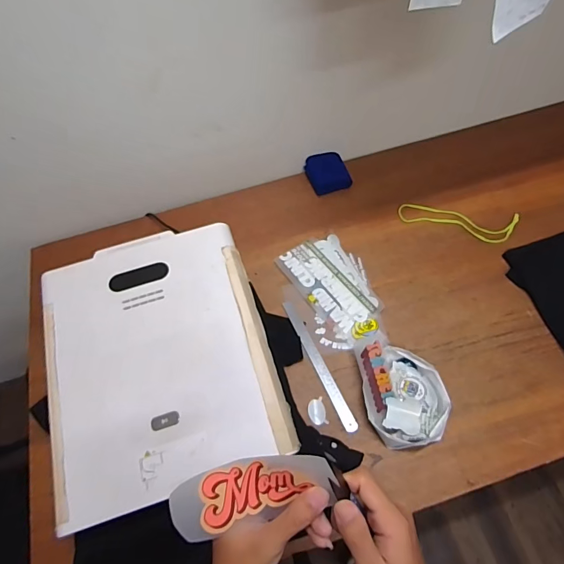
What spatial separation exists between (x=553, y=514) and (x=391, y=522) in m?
1.543

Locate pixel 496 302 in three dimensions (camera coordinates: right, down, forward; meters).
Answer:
(0.514, 0.052, 0.909)

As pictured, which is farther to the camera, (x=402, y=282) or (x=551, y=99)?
(x=551, y=99)

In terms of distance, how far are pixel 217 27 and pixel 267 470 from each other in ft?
2.932

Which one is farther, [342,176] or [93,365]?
[342,176]

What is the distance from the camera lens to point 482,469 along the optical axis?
737 millimetres

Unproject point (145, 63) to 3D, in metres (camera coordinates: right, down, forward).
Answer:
(-0.277, -0.443, 0.819)

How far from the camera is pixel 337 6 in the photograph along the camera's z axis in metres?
0.909

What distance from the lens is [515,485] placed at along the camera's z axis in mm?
1383

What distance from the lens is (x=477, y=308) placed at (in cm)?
90.8

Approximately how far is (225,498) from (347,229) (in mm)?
855

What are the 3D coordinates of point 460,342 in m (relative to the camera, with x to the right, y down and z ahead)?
(0.408, 0.140, 0.863)

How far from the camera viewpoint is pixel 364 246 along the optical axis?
1.034m

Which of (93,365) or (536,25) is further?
(536,25)

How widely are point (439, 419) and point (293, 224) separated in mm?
608

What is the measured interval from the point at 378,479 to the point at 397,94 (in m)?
0.987

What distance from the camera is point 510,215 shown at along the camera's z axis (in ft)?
3.368

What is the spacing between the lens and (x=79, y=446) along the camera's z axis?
2.101ft

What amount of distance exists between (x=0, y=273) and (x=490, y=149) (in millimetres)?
1857

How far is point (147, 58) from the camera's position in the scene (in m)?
0.813

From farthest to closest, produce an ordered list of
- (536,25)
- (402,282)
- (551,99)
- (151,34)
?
(551,99) > (536,25) > (402,282) > (151,34)

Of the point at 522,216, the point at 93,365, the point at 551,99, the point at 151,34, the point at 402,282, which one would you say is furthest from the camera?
the point at 551,99

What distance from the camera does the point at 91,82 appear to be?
0.811 m
